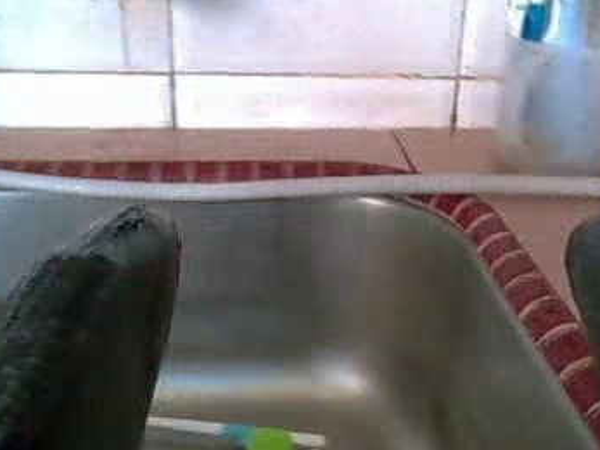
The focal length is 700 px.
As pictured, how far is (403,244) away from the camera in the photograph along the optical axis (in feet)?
1.263

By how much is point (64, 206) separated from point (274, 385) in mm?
163

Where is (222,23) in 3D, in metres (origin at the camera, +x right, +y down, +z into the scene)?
(-0.050, -0.130, 0.442)

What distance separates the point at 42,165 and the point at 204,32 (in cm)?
13.2

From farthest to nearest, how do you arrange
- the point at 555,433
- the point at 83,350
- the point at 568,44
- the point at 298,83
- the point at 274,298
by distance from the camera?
1. the point at 298,83
2. the point at 274,298
3. the point at 568,44
4. the point at 555,433
5. the point at 83,350

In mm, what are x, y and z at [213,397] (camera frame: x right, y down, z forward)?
(-52, 103, 425)

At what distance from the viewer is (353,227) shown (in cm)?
39.5

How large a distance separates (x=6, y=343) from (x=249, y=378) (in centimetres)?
37.4

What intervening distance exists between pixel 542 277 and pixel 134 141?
0.263 metres

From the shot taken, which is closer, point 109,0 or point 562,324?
point 562,324

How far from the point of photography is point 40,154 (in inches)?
16.31

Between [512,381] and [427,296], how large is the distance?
90 millimetres

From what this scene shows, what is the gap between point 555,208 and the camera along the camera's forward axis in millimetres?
368

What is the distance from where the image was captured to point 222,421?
0.415 m

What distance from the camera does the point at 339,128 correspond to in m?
0.470

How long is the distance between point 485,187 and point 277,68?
16.3 cm

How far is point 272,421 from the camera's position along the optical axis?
0.416 m

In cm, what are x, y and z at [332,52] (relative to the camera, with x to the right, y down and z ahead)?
(2.2, -11.4, 45.5)

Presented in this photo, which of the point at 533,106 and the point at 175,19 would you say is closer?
the point at 533,106

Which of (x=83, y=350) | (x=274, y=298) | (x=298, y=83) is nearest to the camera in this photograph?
(x=83, y=350)

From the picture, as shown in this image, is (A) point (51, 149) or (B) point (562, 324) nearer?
(B) point (562, 324)

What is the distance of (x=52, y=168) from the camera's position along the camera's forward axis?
1.304ft

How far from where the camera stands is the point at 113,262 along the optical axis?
7.9 cm
